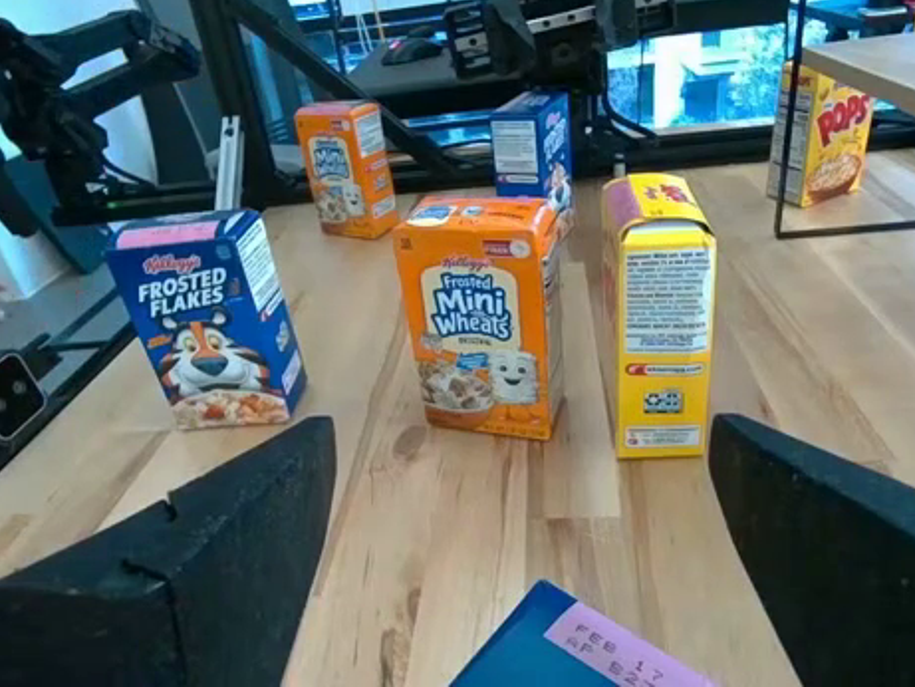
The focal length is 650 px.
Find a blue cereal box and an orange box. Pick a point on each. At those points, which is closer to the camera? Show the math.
Blue cereal box: pixel (189, 261), depth: about 33.7 cm
Orange box: pixel (340, 124), depth: about 58.6 cm
Compare the depths: 33.7 < 58.6
Answer: blue cereal box
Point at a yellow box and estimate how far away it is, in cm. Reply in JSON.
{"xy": [834, 108], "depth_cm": 52.8}
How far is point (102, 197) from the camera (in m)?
0.832
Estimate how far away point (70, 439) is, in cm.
40.2
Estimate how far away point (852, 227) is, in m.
0.529
